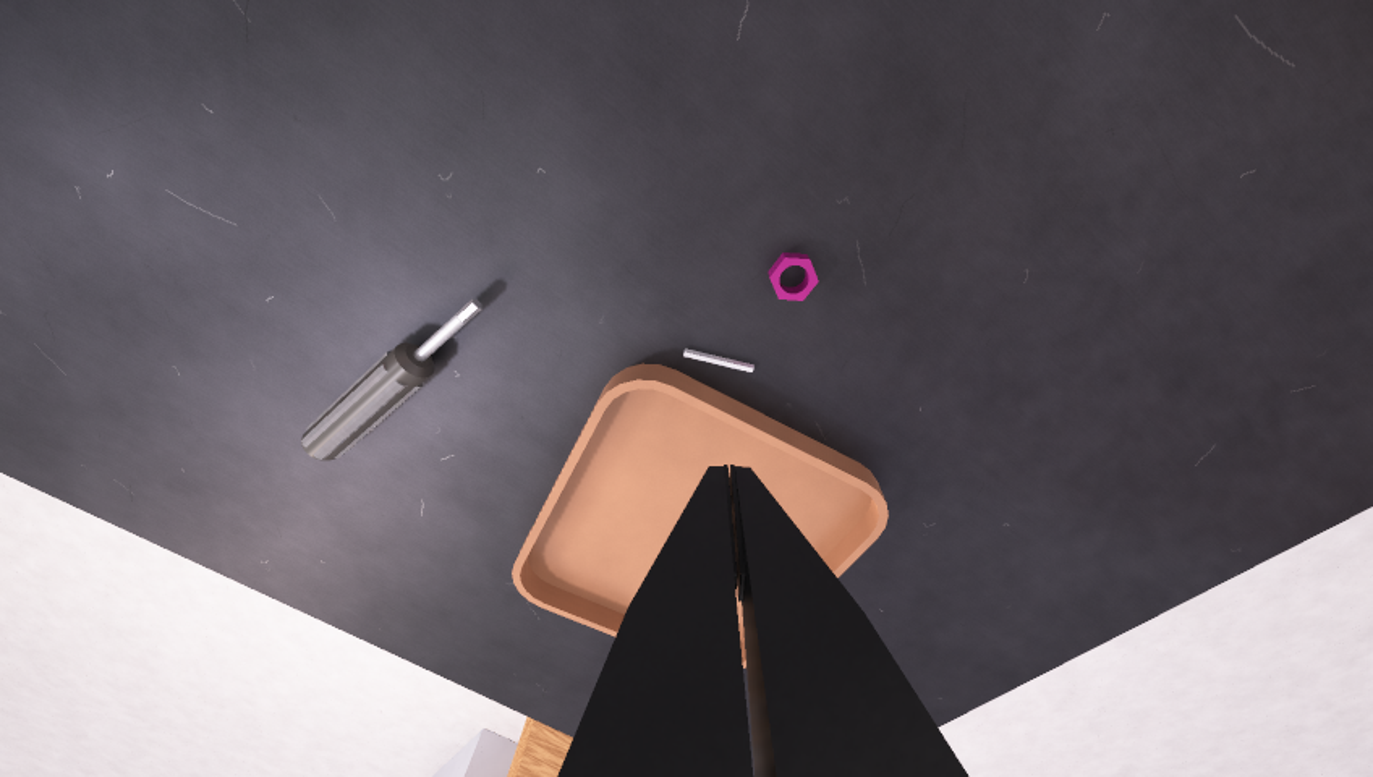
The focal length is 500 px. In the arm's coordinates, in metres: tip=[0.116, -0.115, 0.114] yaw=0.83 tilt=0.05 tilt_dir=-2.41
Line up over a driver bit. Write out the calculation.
Driver bit: pixel (718, 360)
Going straight down, the gripper lands at: (727, 353)
Offset right in the image ≈ -0.004 m
Offset up in the image ≈ -0.001 m
Image right, in the arm's axes = (cos(yaw), sin(yaw)) = (cos(0.83), sin(0.83)) = (0.675, 0.738)
Image up, in the arm's axes = (-sin(yaw), cos(yaw)) = (-0.738, 0.675)
Move = offset right × image right + offset up × image up = -0.004 × (0.675, 0.738) + (-0.001) × (-0.738, 0.675) = (-0.002, -0.004) m
Goal = tip + move = (0.116, -0.115) + (-0.002, -0.004) = (0.114, -0.119) m
Distance to move = √((-0.002)² + (-0.004)²) = 0.004 m
Already lined up (within 0.02 m)? 0.004 < 0.02, so yes
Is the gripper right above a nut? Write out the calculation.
Nut: pixel (800, 288)
Going straight down, the gripper lands at: (727, 353)
Offset right in the image ≈ 0.026 m
Offset up in the image ≈ 0.031 m
Image right, in the arm's axes = (cos(yaw), sin(yaw)) = (cos(0.83), sin(0.83)) = (0.675, 0.738)
Image up, in the arm's axes = (-sin(yaw), cos(yaw)) = (-0.738, 0.675)
Move = offset right × image right + offset up × image up = 0.026 × (0.675, 0.738) + 0.031 × (-0.738, 0.675) = (-0.005, 0.040) m
Goal = tip + move = (0.116, -0.115) + (-0.005, 0.040) = (0.111, -0.075) m
Distance to move = √((-0.005)² + 0.040²) = 0.040 m
Lined up (within 0.02 m)? 0.040 ≥ 0.02, so no
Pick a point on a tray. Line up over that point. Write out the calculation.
Tray: pixel (658, 481)
Going straight down, the gripper lands at: (727, 353)
Offset right in the image ≈ -0.031 m
Offset up in the image ≈ -0.068 m
Image right, in the arm's axes = (cos(yaw), sin(yaw)) = (cos(0.83), sin(0.83)) = (0.675, 0.738)
Image up, in the arm's axes = (-sin(yaw), cos(yaw)) = (-0.738, 0.675)
Move = offset right × image right + offset up × image up = -0.031 × (0.675, 0.738) + (-0.068) × (-0.738, 0.675) = (0.029, -0.069) m
Goal = tip + move = (0.116, -0.115) + (0.029, -0.069) = (0.145, -0.184) m
Distance to move = √(0.029² + (-0.069)²) = 0.075 m
Already lined up (within 0.02 m)? 0.075 ≥ 0.02, so no
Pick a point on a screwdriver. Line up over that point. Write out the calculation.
Screwdriver: pixel (379, 392)
Going straight down, the gripper lands at: (727, 353)
Offset right in the image ≈ -0.147 m
Offset up in the image ≈ -0.015 m
Image right, in the arm's axes = (cos(yaw), sin(yaw)) = (cos(0.83), sin(0.83)) = (0.675, 0.738)
Image up, in the arm's axes = (-sin(yaw), cos(yaw)) = (-0.738, 0.675)
Move = offset right × image right + offset up × image up = -0.147 × (0.675, 0.738) + (-0.015) × (-0.738, 0.675) = (-0.088, -0.119) m
Goal = tip + move = (0.116, -0.115) + (-0.088, -0.119) = (0.028, -0.234) m
Distance to move = √((-0.088)² + (-0.119)²) = 0.148 m
Already lined up (within 0.02 m)? 0.148 ≥ 0.02, so no
